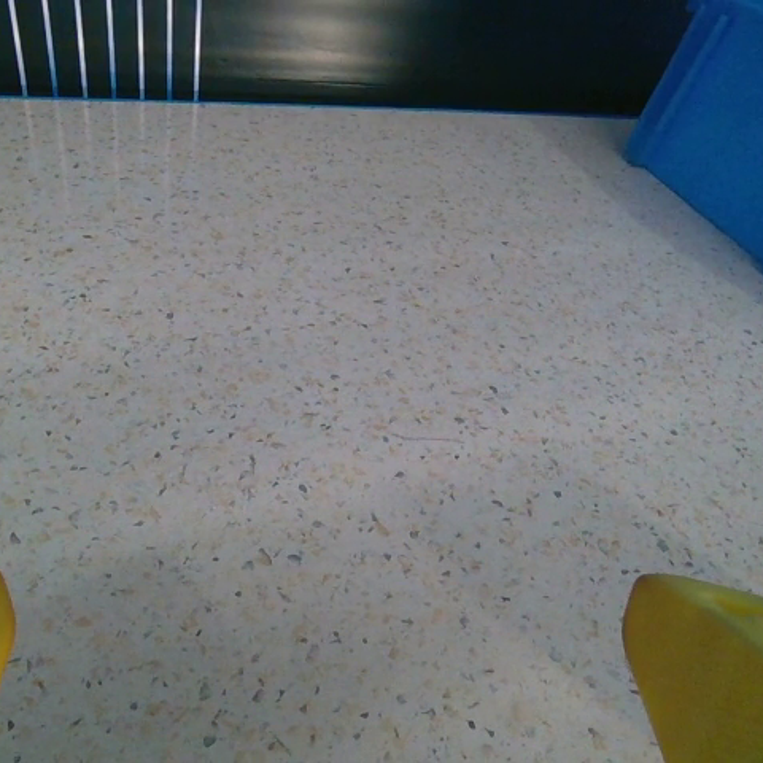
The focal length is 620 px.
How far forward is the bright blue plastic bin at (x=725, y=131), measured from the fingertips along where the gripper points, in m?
0.355 m
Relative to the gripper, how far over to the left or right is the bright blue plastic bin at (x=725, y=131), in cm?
25.8 cm right
